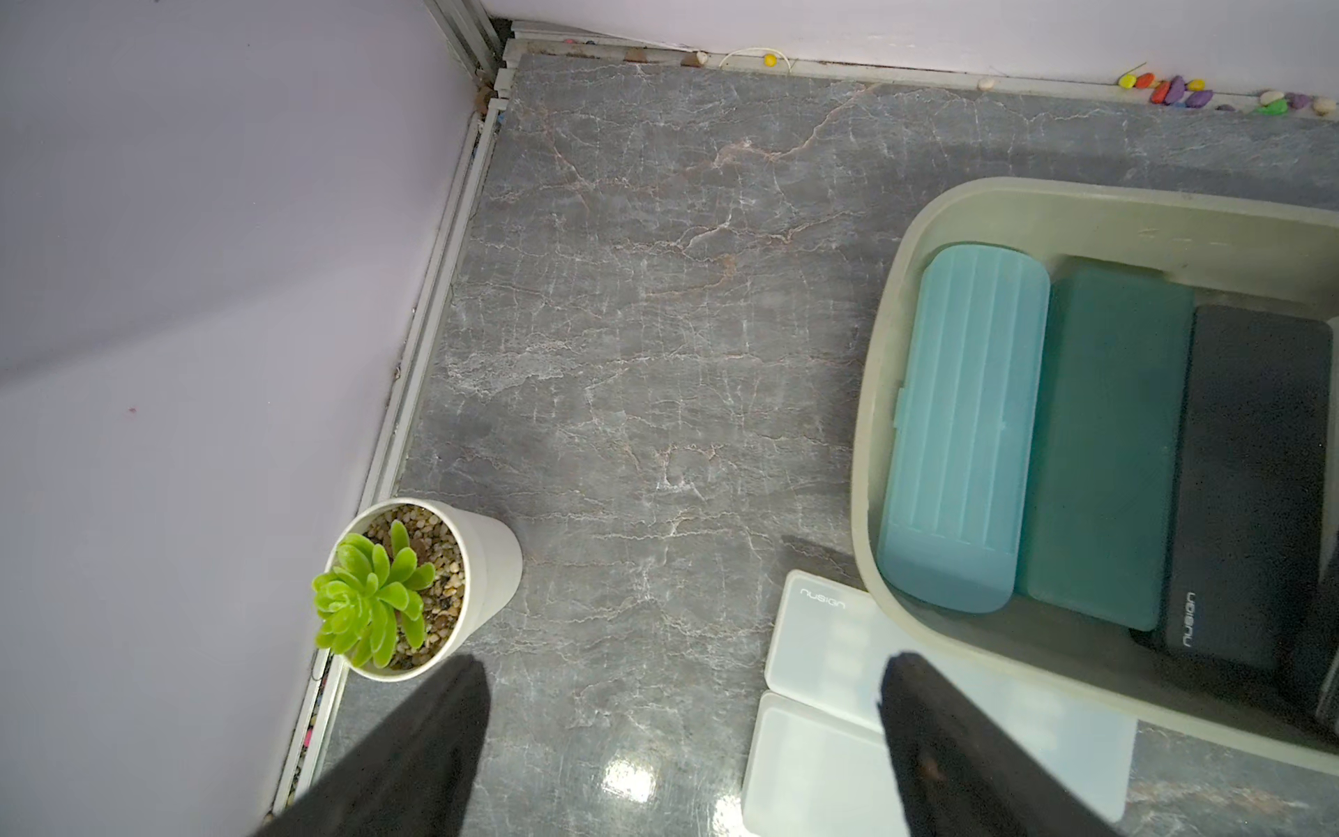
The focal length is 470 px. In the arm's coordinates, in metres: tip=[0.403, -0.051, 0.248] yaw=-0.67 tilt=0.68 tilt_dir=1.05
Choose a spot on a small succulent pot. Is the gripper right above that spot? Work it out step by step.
Small succulent pot: at (439, 602)
Going straight down, the gripper lands at: (714, 563)
Error right in the picture ≈ -0.153 m
Error up in the picture ≈ -0.016 m
Picture right, in the arm's axes = (cos(yaw), sin(yaw)) = (cos(-0.67), sin(-0.67)) = (0.784, -0.621)
Picture up, in the arm's axes = (-sin(yaw), cos(yaw)) = (0.621, 0.784)
Move = error right × picture right + error up × picture up = -0.153 × (0.784, -0.621) + (-0.016) × (0.621, 0.784) = (-0.130, 0.082) m
Goal = tip + move = (0.403, -0.051) + (-0.130, 0.082) = (0.273, 0.031) m
Length of the move = √((-0.130)² + 0.082²) = 0.154 m
Lined up (within 0.02 m)? 0.154 ≥ 0.02, so no
